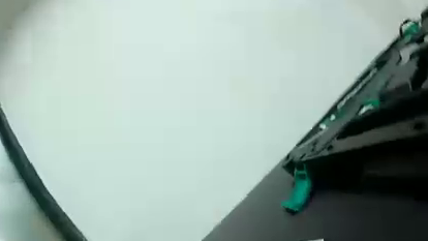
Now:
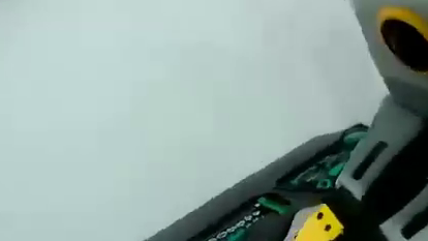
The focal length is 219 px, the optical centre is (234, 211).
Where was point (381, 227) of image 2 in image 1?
moved
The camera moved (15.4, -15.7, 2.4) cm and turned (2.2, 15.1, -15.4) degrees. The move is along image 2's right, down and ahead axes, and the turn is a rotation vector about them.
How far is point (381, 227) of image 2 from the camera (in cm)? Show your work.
Match in image 1: it moved, so can't triangulate
Depth ≈ 8.4 cm
